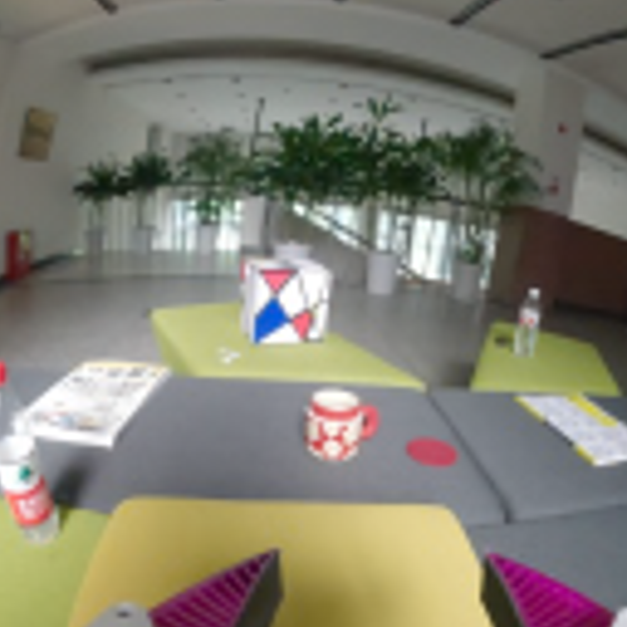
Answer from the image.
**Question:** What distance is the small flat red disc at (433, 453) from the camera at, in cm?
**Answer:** 69 cm or so.

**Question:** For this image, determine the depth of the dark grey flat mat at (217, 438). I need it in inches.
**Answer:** The camera is 28 in from the dark grey flat mat at (217, 438).

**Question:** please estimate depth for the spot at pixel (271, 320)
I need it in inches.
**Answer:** I'd say 46 in.

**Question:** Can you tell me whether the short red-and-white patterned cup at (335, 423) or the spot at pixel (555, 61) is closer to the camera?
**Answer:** the short red-and-white patterned cup at (335, 423)

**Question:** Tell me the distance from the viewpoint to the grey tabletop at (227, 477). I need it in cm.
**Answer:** The camera is 60 cm from the grey tabletop at (227, 477).

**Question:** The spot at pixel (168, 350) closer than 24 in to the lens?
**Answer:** No.

